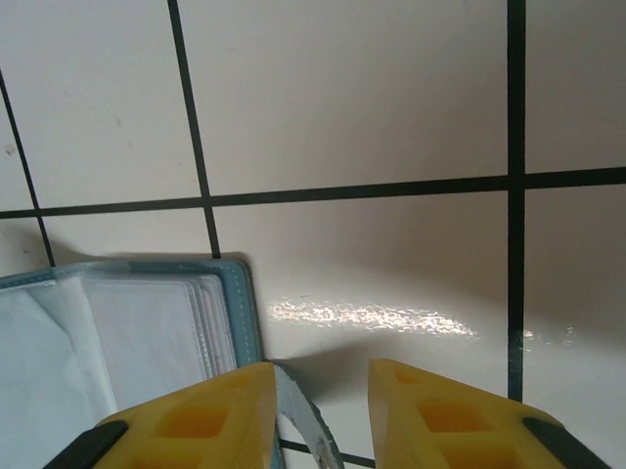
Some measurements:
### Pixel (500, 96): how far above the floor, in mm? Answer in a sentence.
Relative to the floor, the height of pixel (500, 96) is 0 mm.

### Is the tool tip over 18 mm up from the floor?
yep

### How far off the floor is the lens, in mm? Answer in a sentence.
The lens's height over the floor is 112 mm.

